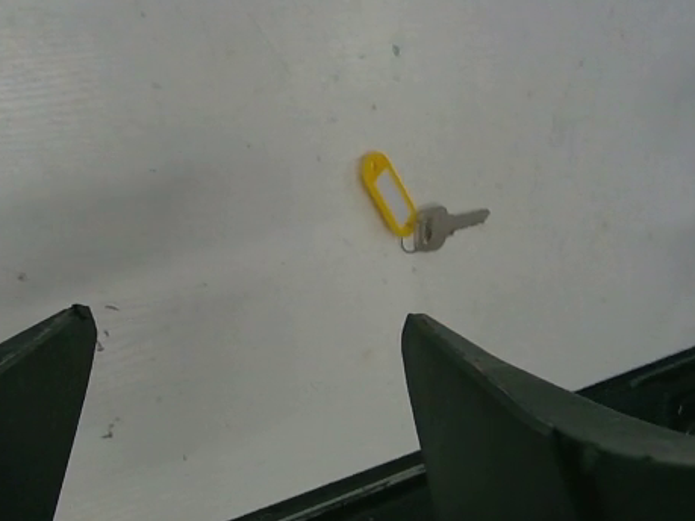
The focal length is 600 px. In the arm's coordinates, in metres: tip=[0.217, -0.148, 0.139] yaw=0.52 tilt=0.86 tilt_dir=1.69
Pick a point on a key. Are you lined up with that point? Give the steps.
Key: at (445, 226)
Going straight down, the gripper lands at: (140, 263)
Error right in the picture ~ 0.166 m
Error up in the picture ~ 0.013 m
Picture right, in the arm's axes = (cos(yaw), sin(yaw)) = (cos(0.52), sin(0.52)) = (0.868, 0.497)
Picture up, in the arm's axes = (-sin(yaw), cos(yaw)) = (-0.497, 0.868)
Move = error right * picture right + error up * picture up = 0.166 * (0.868, 0.497) + 0.013 * (-0.497, 0.868) = (0.138, 0.094) m
New position = tip + move = (0.217, -0.148) + (0.138, 0.094) = (0.355, -0.054) m
Length of the move = sqrt(0.138**2 + 0.094**2) = 0.167 m
Lined up (within 0.02 m)? 0.167 >= 0.02, so no
